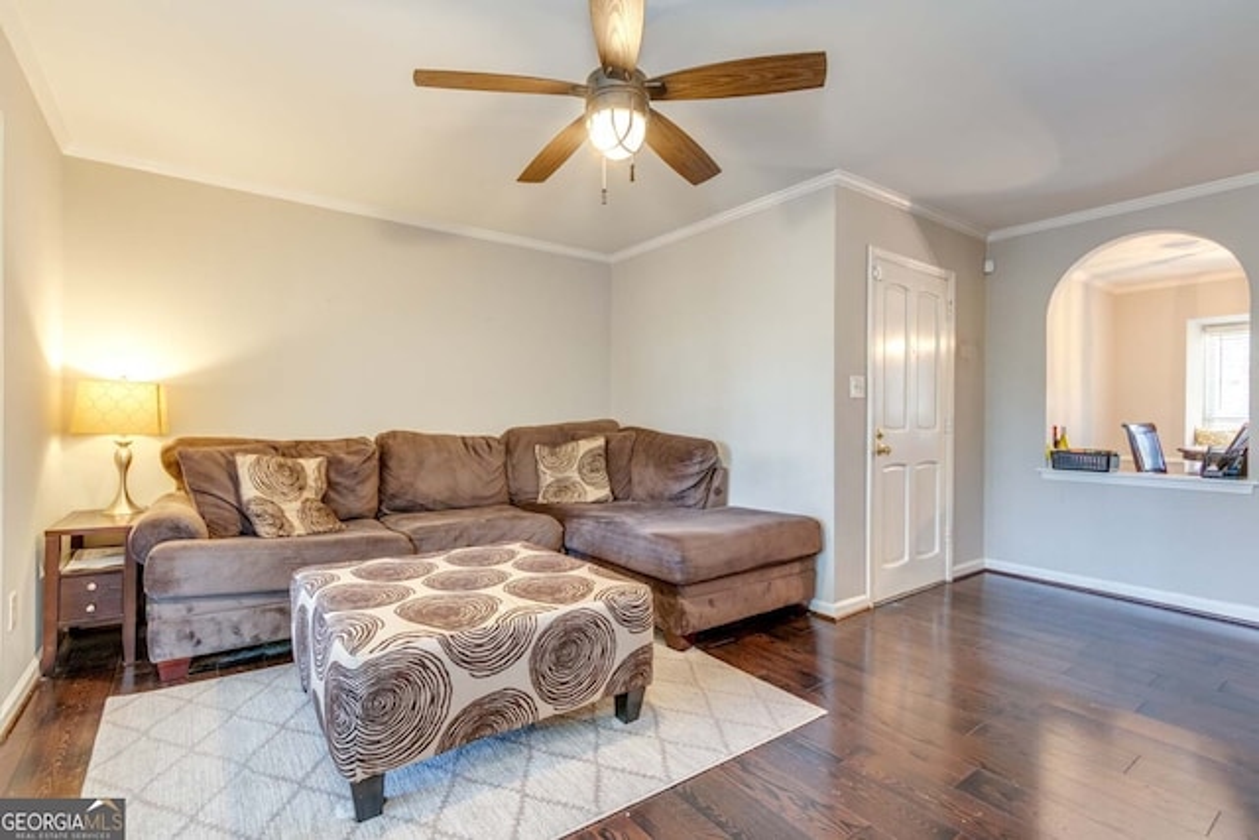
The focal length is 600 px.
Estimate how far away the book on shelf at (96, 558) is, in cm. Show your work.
Endpoints: (63, 565), (124, 562)
Physical size ≈ 27.7 cm
Size in the image = √((124 − 63)² + (565 − 562)²) = 61 px
Depth = focal length × physical size / size in the image = 600 × 27.7 / 61 = 272.5 cm
